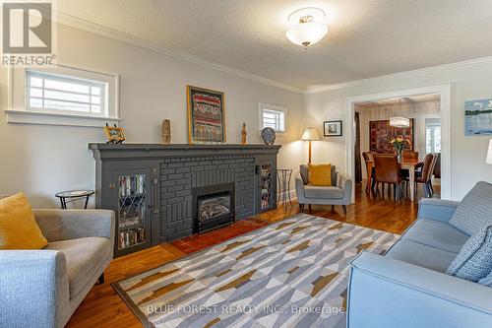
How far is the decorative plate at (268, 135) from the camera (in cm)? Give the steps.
Edge pixels: (268, 127), (268, 144)
Actual span ≈ 32.9 cm
Apparent span = 144 - 127 = 17 px
Focal length ≈ 240 px
Distance from the camera = focal length * actual span / apparent span = 240 * 32.9 / 17 = 464.5 cm
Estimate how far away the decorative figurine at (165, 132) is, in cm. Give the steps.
Edge pixels: (166, 118), (166, 144)
Actual span ≈ 31.8 cm
Apparent span = 144 - 118 = 26 px
Distance from the camera = focal length * actual span / apparent span = 240 * 31.8 / 26 = 293.5 cm
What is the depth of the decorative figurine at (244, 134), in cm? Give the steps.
Edge pixels: (244, 122), (243, 144)
Actual span ≈ 37.2 cm
Apparent span = sqrt((244 - 243)^2 + (144 - 122)^2) = 22 px
Distance from the camera = focal length * actual span / apparent span = 240 * 37.2 / 22 = 405.8 cm
